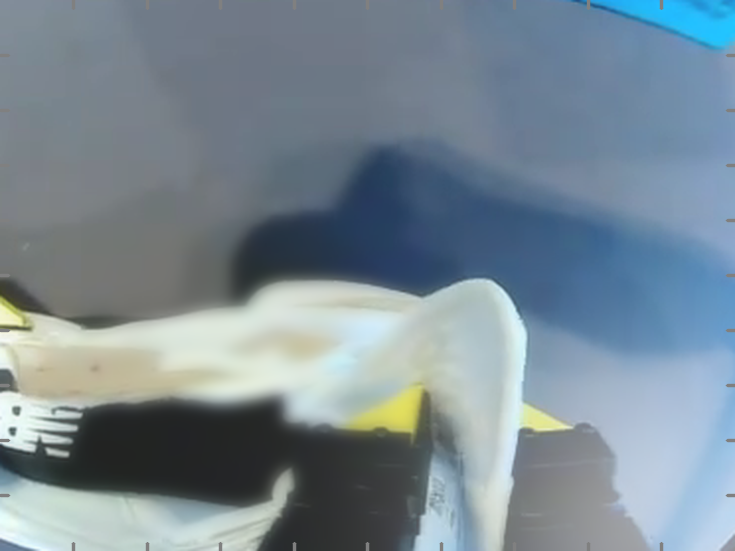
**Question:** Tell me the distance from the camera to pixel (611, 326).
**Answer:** 25.1 cm.

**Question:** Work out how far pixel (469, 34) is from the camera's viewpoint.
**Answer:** 22.9 cm.

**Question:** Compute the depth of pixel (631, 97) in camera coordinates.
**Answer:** 26.3 cm.

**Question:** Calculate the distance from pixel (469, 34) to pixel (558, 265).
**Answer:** 16.1 cm.

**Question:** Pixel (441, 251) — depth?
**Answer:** 22.3 cm.

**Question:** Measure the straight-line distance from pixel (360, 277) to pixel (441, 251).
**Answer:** 4.7 cm.

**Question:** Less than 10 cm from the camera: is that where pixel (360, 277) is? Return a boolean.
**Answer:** False

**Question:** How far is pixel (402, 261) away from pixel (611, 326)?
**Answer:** 15.9 cm.

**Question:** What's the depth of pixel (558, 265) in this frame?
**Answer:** 24.1 cm.

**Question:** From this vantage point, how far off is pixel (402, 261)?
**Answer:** 21.8 cm.

